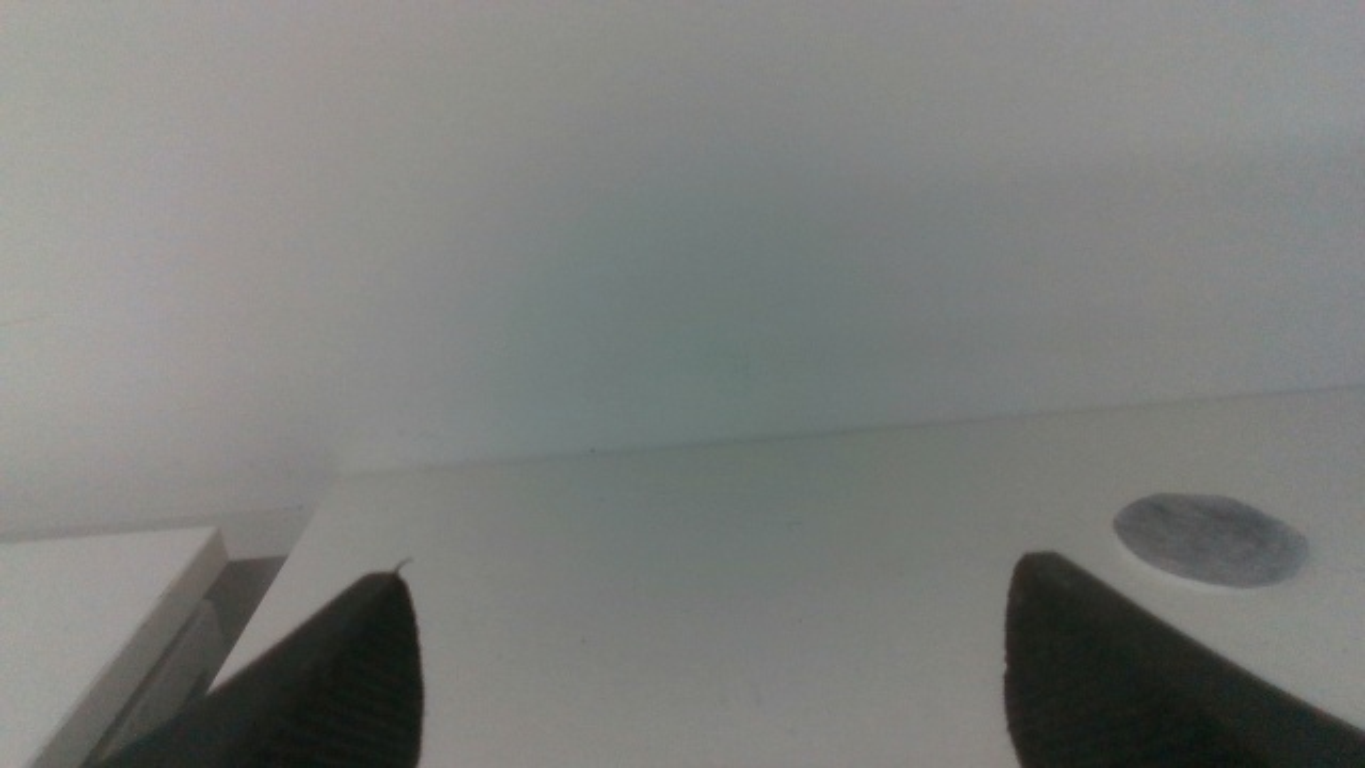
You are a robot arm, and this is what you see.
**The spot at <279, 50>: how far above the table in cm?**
Its height is 27.2 centimetres.

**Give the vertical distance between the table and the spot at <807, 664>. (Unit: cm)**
It's 0.0 centimetres up.

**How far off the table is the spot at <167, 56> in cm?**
It's 27.4 centimetres up.

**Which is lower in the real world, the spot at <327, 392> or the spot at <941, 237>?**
The spot at <327, 392> is lower.

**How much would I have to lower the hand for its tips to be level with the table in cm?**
The drop is 20.8 centimetres.

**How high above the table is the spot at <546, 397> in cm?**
Its height is 4.5 centimetres.

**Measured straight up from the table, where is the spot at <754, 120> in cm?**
Its height is 21.2 centimetres.

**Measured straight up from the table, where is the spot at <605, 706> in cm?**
Its height is 0.0 centimetres.

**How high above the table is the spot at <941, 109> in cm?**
Its height is 20.9 centimetres.

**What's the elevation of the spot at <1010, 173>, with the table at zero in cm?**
Its height is 16.6 centimetres.

